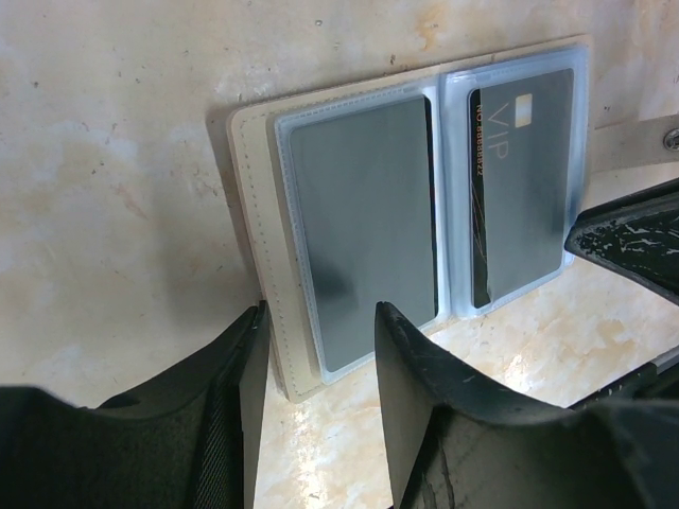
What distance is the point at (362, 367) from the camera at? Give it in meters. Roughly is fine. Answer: 0.18
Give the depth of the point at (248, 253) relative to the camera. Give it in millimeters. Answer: 144
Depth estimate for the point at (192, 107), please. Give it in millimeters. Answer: 123
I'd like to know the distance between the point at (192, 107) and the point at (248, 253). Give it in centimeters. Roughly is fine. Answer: 5
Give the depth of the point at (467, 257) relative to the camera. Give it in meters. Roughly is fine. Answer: 0.18
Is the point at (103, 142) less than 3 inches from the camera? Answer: No.
